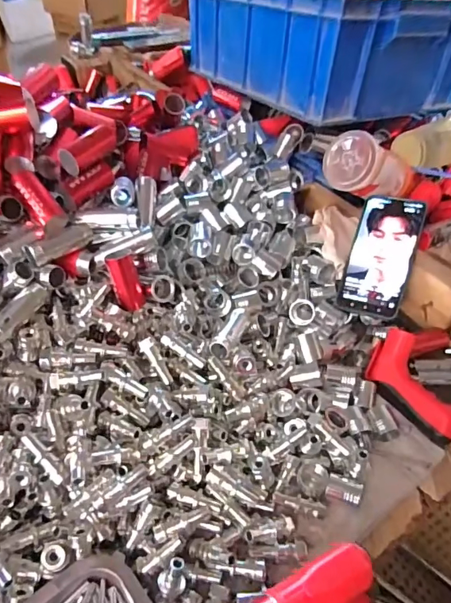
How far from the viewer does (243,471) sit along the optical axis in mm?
426

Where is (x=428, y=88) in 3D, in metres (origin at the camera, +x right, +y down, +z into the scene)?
(0.303, -0.315, 0.714)

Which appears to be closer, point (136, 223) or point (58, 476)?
point (58, 476)

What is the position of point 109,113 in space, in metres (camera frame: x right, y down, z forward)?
(-0.167, -0.268, 0.666)

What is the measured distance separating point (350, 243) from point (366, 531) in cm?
34.1

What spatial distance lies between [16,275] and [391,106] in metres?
0.578

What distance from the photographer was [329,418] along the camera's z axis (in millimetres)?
477

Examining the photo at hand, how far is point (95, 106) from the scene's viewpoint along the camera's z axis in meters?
0.657

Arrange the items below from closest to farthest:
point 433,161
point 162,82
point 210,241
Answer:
point 210,241, point 433,161, point 162,82

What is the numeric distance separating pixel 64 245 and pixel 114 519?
27.8 centimetres

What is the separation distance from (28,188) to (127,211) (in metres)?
0.099

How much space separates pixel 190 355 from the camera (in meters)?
0.458

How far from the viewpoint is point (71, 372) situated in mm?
414

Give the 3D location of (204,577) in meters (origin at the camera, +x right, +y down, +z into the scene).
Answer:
(-0.018, 0.239, 0.367)

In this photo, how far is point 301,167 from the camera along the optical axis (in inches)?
26.84

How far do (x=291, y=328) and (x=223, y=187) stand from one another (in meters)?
0.207

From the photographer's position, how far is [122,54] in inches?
40.58

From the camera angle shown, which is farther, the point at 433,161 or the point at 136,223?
the point at 433,161

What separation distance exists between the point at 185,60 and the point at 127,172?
15.28 inches

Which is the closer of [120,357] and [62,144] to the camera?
[120,357]

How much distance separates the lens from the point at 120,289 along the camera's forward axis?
1.559 ft

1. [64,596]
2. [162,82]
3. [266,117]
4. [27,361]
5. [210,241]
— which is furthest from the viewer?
[162,82]

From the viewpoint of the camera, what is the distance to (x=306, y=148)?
0.676 m
